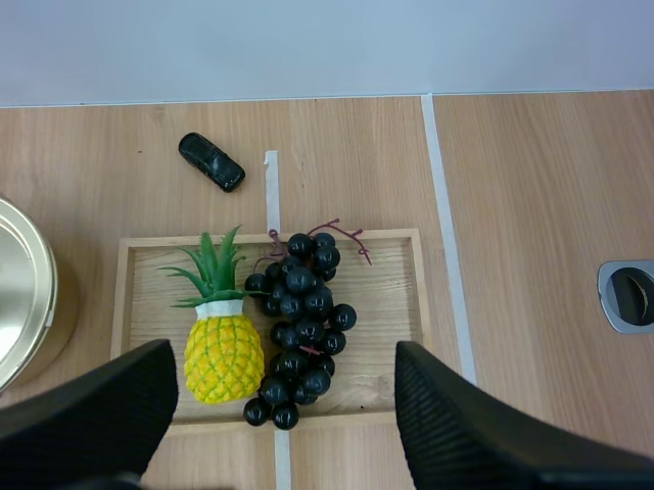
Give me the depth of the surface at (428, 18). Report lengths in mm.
roughly 318 mm

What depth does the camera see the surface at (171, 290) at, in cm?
roughly 34.6 cm

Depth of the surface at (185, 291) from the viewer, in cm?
roughly 34.7 cm

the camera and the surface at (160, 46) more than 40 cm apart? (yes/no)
no

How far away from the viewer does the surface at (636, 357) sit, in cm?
roughly 35.5 cm

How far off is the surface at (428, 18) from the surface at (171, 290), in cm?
roughly 31.4 cm

